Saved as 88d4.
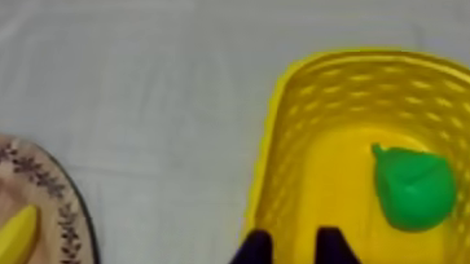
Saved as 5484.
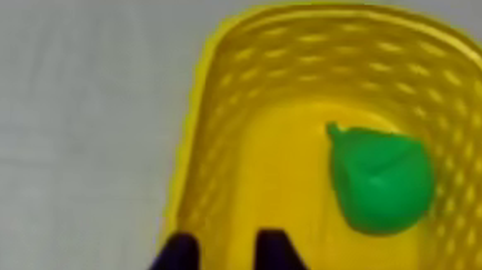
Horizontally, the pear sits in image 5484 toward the right.
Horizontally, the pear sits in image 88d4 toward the right.
